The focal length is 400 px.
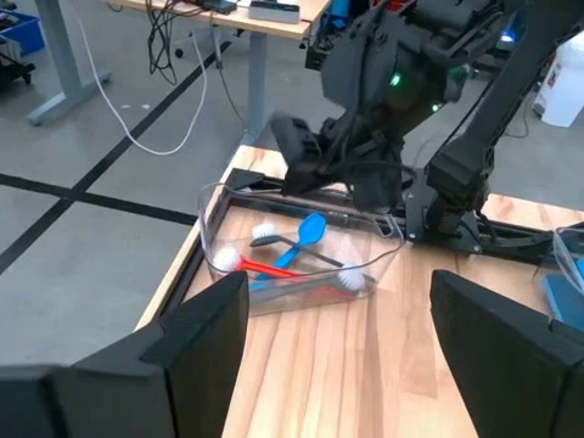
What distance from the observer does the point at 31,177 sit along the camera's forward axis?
1.98 metres

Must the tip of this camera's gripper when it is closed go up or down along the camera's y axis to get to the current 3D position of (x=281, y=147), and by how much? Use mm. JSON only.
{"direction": "up", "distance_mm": 87}

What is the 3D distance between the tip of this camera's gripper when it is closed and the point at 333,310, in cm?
44.9

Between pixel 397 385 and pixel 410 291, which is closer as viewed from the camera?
pixel 397 385

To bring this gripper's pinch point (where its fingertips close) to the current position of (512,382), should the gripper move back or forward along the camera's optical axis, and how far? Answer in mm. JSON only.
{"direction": "back", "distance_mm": 39}

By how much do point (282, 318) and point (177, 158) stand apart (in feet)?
6.11

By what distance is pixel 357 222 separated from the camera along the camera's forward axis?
66.3 cm

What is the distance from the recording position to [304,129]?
0.38 metres

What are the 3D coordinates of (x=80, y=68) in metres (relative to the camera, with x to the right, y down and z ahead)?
(-1.389, -0.990, 2.639)

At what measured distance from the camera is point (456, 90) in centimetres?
36.2

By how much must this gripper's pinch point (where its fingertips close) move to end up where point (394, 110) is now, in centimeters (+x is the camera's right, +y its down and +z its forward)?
(7.7, -11.6, 23.6)

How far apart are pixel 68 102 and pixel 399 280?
2.55 m

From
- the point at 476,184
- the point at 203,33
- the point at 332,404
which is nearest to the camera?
the point at 332,404

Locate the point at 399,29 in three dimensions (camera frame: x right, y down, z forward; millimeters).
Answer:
(83, -145, 298)

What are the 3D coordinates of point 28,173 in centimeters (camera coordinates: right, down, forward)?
(-131.4, -22.8, 200.5)

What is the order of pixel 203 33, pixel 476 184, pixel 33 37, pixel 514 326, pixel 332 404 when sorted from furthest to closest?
pixel 203 33, pixel 33 37, pixel 476 184, pixel 332 404, pixel 514 326

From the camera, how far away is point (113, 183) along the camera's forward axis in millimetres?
2015

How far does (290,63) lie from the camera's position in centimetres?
333.1

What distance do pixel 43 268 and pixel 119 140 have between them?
96.0 centimetres

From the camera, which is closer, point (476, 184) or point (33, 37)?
point (476, 184)

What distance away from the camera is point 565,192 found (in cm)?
231.7

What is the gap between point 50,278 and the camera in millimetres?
1552

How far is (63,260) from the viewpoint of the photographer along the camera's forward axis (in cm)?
161.9

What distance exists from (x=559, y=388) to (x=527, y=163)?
291.5cm

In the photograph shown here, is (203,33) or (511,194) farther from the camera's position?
(203,33)

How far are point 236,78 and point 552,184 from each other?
7.603 ft

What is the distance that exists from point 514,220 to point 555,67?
117.76 inches
